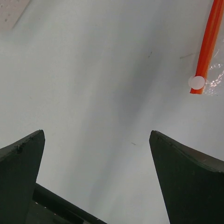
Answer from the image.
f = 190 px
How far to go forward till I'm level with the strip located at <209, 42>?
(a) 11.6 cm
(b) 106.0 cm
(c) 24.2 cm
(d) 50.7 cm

(a)

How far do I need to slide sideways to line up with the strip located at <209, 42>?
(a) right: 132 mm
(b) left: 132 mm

(a)

